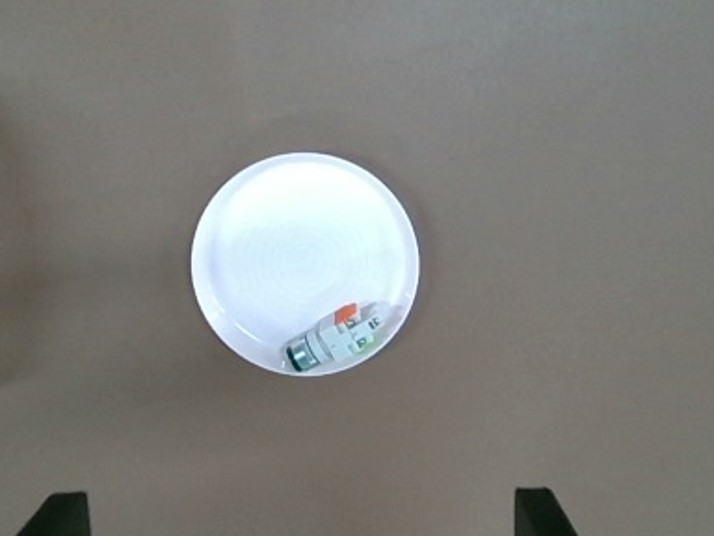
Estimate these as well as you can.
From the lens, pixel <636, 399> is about 24.7 in away.
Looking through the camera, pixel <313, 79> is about 22.4 in away.
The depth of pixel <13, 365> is 24.6 in.
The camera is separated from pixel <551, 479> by 25.4 in.
